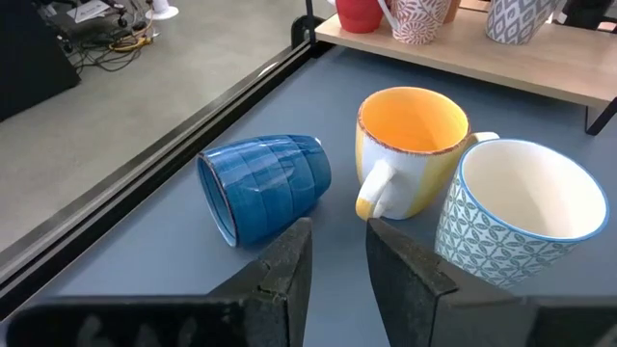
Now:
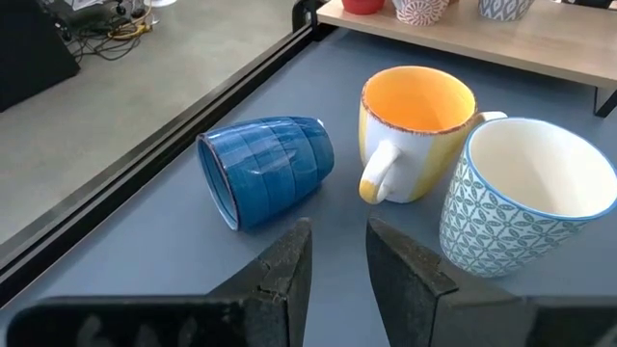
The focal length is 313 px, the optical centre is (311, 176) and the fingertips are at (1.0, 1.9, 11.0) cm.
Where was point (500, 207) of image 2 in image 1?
[492, 228]
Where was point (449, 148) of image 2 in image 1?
[443, 169]
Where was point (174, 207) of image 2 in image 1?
[173, 223]
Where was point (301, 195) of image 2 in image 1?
[298, 212]
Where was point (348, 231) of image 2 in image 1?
[346, 245]
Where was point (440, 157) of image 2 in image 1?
[434, 177]
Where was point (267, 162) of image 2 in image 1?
[265, 180]
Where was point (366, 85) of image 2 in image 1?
[363, 105]
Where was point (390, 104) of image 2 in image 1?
[386, 125]
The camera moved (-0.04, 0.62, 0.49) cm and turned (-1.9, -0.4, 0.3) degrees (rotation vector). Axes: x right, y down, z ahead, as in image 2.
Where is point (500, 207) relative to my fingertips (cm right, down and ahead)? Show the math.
Match in image 1: (492, 228)
Lens distortion: small
Corrected for the turn = (492, 228) rotated by (1.9, 0.4, -0.3) degrees = (494, 217)
Disparity in y = 217 − 207 = 10 px
Pixels from centre = 217 − 176 = 41 px
Depth = (focal length × move down − pixels from centre × move ahead) / disparity = (313 × 0.62 − 41 × 0.49) / 10 = (194.06 − 20.09) / 10 = 173.97 / 10 = 17.4 cm
Right of the camera = (x − centre x) × depth / focal length = (500 − 311) × 17.4 / 313 = 10.5 cm
Down from the camera = (y − centre y) × depth / focal length = (207 − 176) × 17.4 / 313 = 1.7 cm
From the fingertips = (right, down, depth) − fingertips = (10.5, 1.7, 17.4) − (1.0, 1.9, 11.0) = (9.5, -0.2, 6.4) cm
Would closing now pinch that exact spot? no
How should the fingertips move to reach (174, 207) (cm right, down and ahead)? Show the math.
Match in image 1: (173, 223)
Lens distortion: small
Corrected for the turn = (173, 223) rotated by (1.9, 0.4, -0.3) degrees = (176, 213)
Disparity in y = 213 − 207 = 6 px, too small to triangulate
Estimated depth ≈ 30.7 cm
Right of the camera = (x − centre x) × depth / focal length = (174 − 311) × 30.7 / 313 = -13.4 cm
Down from the camera = (y − centre y) × depth / focal length = (207 − 176) × 30.7 / 313 = 3.0 cm
From the fingertips = (right, down, depth) − fingertips = (-13.4, 3.0, 30.7) − (1.0, 1.9, 11.0) = (-14.4, 1.1, 19.7) cm
Would closing now pinch that exact spot? no
